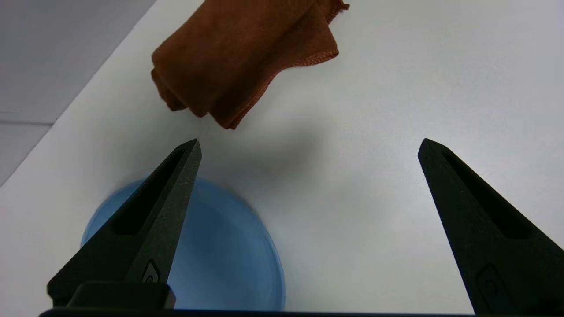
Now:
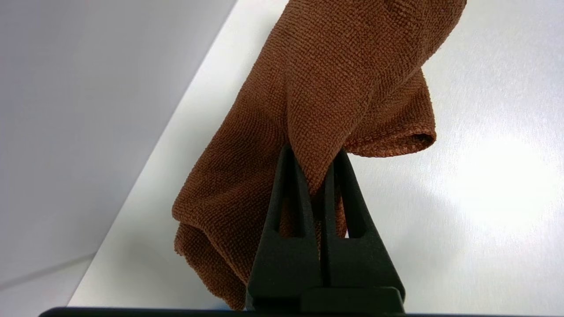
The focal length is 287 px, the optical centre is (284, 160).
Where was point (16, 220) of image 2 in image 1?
out of view
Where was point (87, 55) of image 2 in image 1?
out of view
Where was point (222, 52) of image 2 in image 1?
out of view
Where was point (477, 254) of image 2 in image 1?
[353, 186]
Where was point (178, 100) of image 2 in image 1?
[144, 13]
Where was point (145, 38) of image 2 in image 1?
out of view
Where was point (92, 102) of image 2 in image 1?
out of view
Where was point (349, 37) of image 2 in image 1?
out of view
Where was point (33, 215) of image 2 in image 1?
out of view
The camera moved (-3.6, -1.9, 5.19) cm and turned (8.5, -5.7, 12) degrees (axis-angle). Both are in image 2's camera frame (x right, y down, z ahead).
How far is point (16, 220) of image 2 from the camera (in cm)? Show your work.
Same point in image 1: out of view, so can't triangulate
Depth ~ 19.0 cm
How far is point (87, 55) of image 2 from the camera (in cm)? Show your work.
Same point in image 1: out of view, so can't triangulate
Depth ~ 16.4 cm
